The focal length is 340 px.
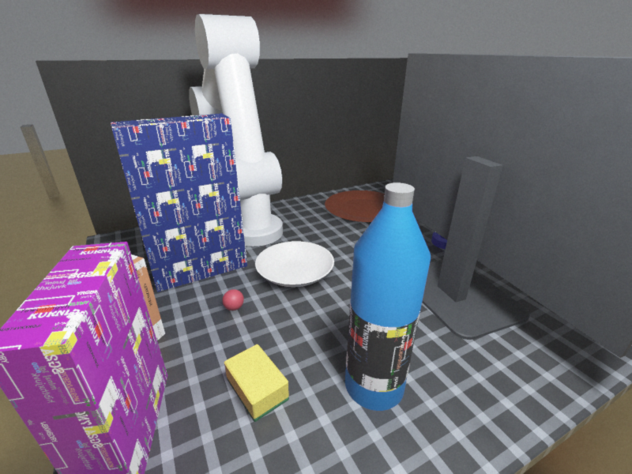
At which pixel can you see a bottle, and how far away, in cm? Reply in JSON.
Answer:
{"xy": [385, 302], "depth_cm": 38.0}

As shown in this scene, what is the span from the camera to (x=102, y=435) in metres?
0.323

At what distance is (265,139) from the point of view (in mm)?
1237

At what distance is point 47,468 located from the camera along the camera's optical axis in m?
1.008

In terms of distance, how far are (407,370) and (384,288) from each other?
0.156 m

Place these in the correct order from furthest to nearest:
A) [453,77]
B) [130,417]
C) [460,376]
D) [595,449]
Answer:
[595,449], [453,77], [460,376], [130,417]

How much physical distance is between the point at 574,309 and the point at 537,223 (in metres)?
0.127

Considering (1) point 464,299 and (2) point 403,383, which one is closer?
(2) point 403,383

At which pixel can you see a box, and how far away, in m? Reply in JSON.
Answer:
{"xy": [184, 195], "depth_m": 0.643}

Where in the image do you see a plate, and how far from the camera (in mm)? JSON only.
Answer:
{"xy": [355, 205], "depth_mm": 1087}

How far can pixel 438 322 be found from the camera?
0.625m

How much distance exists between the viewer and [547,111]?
1.508ft

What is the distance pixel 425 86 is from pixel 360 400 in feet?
1.916

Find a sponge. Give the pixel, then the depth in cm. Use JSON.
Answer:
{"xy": [257, 381], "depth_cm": 46.6}

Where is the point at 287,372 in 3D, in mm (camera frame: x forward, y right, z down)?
(527, -44, 210)

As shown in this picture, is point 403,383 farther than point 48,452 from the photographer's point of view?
Yes

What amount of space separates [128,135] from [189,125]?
100 mm

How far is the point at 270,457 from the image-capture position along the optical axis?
0.418 m

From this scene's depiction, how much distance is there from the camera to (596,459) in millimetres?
1036

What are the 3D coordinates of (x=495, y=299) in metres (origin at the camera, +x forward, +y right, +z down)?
(0.667, 0.353, 0.123)

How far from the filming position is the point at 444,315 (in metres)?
0.627
